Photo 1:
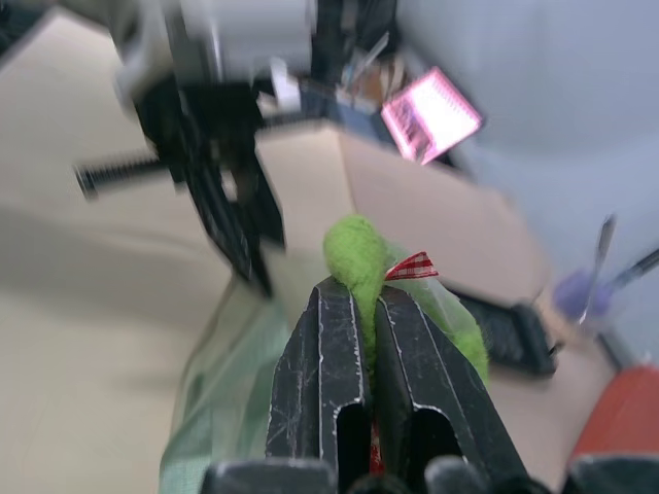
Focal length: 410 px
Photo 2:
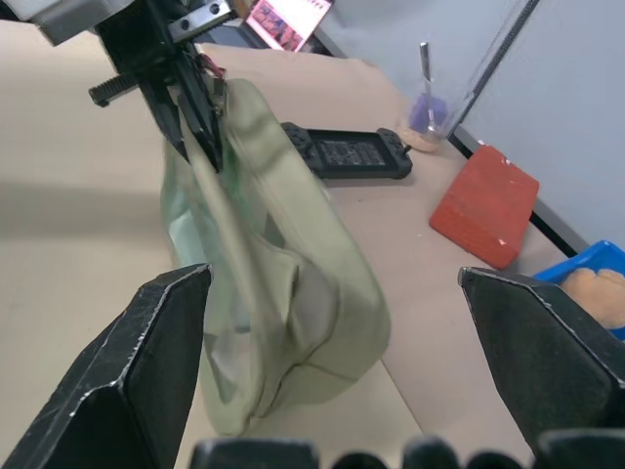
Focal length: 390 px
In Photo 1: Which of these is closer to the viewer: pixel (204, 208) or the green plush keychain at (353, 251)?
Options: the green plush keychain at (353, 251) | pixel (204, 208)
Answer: the green plush keychain at (353, 251)
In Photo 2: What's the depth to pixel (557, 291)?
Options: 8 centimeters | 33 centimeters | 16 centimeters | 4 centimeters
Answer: 8 centimeters
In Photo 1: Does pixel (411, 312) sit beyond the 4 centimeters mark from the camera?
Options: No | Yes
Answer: Yes
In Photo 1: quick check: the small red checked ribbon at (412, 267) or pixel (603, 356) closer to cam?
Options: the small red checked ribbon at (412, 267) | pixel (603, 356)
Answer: the small red checked ribbon at (412, 267)
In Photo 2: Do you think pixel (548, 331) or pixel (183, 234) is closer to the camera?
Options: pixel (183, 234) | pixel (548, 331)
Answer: pixel (548, 331)
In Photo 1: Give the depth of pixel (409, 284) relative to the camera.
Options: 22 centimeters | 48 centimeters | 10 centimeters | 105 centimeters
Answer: 10 centimeters
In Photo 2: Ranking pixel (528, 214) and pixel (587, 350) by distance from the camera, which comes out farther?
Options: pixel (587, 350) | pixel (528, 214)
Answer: pixel (528, 214)
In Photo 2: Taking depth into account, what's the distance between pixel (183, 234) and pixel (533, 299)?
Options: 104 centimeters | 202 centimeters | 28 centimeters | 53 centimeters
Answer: 28 centimeters
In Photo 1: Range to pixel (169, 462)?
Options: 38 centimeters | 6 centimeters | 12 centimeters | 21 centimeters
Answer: 21 centimeters
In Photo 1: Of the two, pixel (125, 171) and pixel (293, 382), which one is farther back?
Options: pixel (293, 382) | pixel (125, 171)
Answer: pixel (125, 171)
